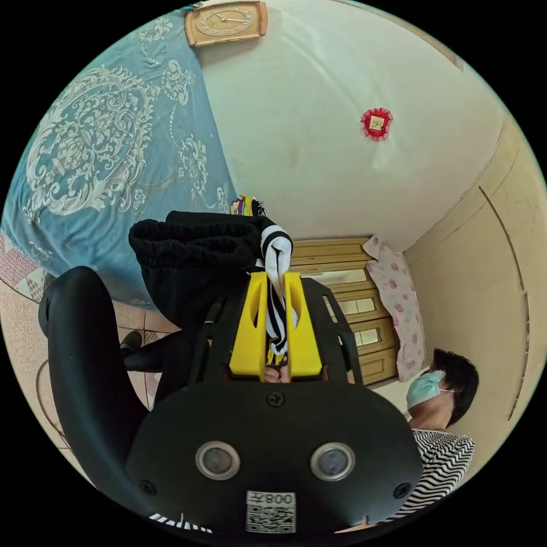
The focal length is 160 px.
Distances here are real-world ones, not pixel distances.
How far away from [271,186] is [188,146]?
1.052m

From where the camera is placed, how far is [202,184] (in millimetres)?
764

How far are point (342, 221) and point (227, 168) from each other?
1640 mm

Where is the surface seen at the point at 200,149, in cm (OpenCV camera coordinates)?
(-42.8, -74.3, 67.5)

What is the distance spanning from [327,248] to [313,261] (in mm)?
313

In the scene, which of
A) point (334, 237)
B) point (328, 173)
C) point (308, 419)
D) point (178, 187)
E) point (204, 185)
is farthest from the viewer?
point (334, 237)

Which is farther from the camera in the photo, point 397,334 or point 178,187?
point 397,334

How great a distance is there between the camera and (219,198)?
1.038 meters

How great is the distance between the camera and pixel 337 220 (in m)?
2.037

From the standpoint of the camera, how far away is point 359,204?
1.736m

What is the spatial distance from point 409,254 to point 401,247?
314 millimetres

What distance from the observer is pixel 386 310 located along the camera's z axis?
1.955 meters

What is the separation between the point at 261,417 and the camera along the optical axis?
0.042 m

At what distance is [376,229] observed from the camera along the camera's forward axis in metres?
2.220

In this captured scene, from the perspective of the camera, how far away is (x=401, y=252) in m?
2.939

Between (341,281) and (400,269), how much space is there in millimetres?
1140

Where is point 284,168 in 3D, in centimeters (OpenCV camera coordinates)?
(7.9, -102.9, 129.4)

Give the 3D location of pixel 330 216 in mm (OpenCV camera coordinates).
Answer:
(729, -829, 1954)

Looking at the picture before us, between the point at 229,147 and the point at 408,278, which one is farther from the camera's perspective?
the point at 408,278

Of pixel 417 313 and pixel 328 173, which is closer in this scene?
pixel 328 173

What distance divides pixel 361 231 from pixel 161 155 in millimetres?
2594

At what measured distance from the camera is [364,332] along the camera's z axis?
1898 mm

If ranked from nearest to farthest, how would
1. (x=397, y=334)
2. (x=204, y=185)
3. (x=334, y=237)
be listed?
1. (x=204, y=185)
2. (x=397, y=334)
3. (x=334, y=237)
